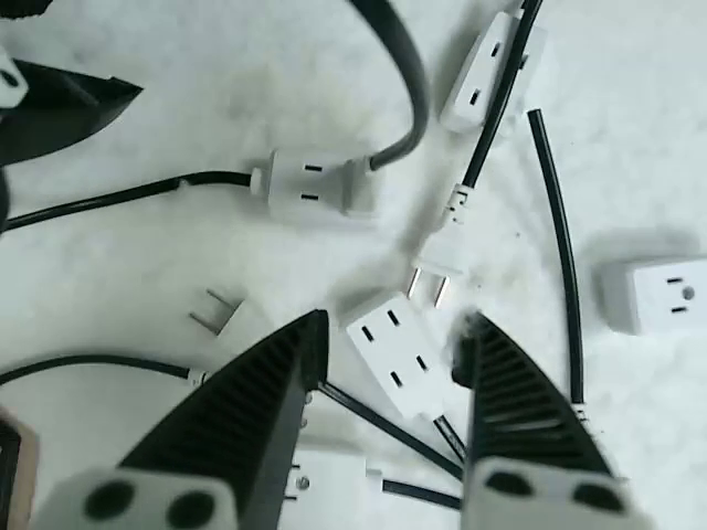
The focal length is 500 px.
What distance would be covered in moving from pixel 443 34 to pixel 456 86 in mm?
32

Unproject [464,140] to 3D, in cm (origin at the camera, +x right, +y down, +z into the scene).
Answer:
(4.3, -5.3, 21.2)

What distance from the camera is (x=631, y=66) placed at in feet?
0.703

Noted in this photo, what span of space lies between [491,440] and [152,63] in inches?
7.89

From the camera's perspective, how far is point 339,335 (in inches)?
8.23

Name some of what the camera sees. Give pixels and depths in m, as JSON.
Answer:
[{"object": "socket", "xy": [392, 353], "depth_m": 0.190}]

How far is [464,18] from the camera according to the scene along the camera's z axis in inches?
8.37

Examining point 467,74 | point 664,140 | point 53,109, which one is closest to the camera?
point 53,109

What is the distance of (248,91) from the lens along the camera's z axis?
209mm

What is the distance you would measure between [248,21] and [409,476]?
0.664 ft

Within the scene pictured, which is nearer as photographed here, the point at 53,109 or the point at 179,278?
the point at 53,109

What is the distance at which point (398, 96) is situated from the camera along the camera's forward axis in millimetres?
211

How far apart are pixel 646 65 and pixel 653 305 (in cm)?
10.4

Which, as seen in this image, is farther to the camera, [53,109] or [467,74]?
[467,74]

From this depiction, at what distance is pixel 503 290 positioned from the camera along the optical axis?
21.1 centimetres

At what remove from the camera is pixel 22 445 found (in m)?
0.203

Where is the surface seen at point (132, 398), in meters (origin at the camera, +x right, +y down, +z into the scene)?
(-0.095, 0.054, 0.206)

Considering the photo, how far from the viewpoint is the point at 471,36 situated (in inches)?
8.37
